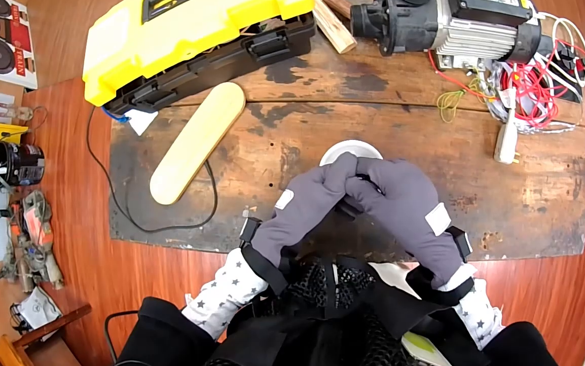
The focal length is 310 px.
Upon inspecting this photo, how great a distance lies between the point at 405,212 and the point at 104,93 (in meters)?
0.49

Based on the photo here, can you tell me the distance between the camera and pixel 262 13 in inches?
15.34

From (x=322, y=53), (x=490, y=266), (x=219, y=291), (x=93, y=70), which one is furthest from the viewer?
(x=490, y=266)

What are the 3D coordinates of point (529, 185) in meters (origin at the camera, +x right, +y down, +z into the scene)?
(0.516, 0.003, 0.534)

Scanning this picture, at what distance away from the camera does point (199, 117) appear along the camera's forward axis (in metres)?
0.60

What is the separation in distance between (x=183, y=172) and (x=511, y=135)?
0.67 metres

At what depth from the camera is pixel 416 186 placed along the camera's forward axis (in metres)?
0.35

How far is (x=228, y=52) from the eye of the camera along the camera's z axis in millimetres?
457

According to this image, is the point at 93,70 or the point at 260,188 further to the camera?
the point at 260,188

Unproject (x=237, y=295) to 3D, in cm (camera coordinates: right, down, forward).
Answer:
(-6.8, 13.8, 36.2)

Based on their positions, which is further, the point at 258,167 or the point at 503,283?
the point at 503,283

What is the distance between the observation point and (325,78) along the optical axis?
58.6cm

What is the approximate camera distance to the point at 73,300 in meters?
1.58

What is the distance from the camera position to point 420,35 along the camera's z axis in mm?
404

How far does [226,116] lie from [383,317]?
47.4 cm

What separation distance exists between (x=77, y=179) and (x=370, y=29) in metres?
1.79

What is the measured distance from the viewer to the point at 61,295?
154.5 centimetres

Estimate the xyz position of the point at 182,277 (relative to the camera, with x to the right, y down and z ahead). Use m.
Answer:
(-0.558, 0.474, 1.456)

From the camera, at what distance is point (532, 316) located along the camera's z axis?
53.73 inches

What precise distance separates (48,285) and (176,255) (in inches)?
44.08

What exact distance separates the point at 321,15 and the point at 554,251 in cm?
75.3

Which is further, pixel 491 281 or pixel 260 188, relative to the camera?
pixel 491 281

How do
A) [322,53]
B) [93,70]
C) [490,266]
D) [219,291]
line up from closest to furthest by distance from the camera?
[219,291], [93,70], [322,53], [490,266]
